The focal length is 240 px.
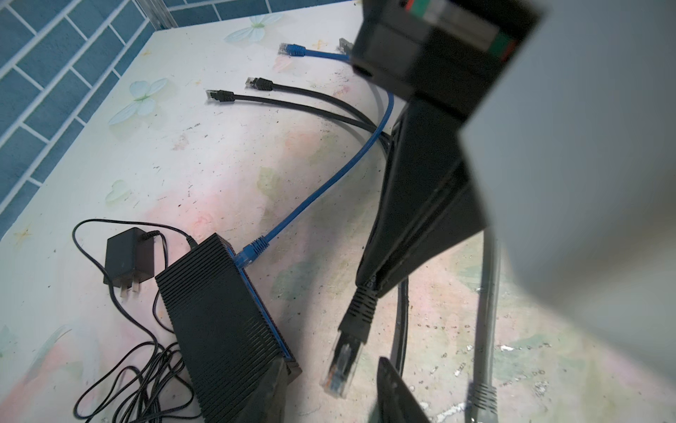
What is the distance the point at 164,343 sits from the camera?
8.76 inches

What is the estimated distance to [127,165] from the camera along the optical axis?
13.48 inches

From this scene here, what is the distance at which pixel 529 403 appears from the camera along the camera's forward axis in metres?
0.160

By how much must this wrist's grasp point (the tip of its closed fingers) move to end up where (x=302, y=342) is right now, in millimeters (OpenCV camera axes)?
(-21, 37, 107)

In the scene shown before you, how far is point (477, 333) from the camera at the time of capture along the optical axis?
0.181m

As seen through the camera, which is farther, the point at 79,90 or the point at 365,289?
the point at 79,90

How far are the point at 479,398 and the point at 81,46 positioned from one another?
0.733 metres

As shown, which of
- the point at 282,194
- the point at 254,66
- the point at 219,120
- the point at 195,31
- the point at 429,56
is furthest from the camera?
the point at 195,31

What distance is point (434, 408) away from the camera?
0.167m

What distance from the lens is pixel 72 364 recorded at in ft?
0.760

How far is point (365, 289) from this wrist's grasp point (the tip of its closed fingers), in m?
0.036

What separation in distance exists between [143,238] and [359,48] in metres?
0.289

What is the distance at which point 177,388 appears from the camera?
0.204m

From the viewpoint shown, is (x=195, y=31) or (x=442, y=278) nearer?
(x=442, y=278)

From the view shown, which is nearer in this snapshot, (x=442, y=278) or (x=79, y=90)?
(x=442, y=278)

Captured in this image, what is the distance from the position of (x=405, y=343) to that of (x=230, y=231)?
0.665 ft

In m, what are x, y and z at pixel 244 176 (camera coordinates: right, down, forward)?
(-0.104, -0.063, 0.292)

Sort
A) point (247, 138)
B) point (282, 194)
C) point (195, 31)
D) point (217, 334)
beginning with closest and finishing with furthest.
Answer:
point (217, 334) → point (282, 194) → point (247, 138) → point (195, 31)

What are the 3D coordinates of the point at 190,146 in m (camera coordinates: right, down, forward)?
(-0.195, -0.111, 0.334)

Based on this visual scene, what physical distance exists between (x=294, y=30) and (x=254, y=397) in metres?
0.507

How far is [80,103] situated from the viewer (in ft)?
1.398

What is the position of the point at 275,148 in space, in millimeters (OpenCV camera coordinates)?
(-68, -99, 302)

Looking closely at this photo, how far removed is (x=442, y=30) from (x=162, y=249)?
0.308m

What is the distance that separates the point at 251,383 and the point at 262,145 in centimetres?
25.1

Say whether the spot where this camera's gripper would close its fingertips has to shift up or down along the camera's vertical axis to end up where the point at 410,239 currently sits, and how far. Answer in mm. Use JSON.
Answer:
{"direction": "up", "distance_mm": 48}

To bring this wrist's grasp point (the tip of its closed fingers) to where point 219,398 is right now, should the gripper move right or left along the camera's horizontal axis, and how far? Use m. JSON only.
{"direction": "left", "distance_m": 0.077}

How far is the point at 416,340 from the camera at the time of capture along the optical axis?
0.187 meters
